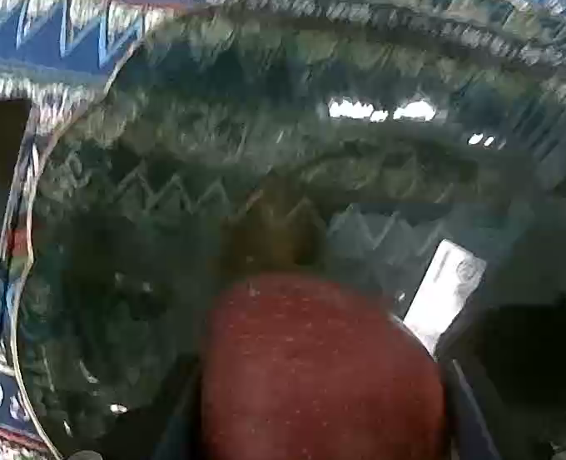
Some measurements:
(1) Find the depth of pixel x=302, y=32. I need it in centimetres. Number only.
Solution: 19.8
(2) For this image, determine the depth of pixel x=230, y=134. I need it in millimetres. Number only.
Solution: 206
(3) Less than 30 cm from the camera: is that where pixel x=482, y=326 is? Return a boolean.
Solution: true
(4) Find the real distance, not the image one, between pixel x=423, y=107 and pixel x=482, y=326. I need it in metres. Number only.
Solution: 0.091
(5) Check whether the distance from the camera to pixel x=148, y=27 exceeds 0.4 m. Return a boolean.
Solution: false
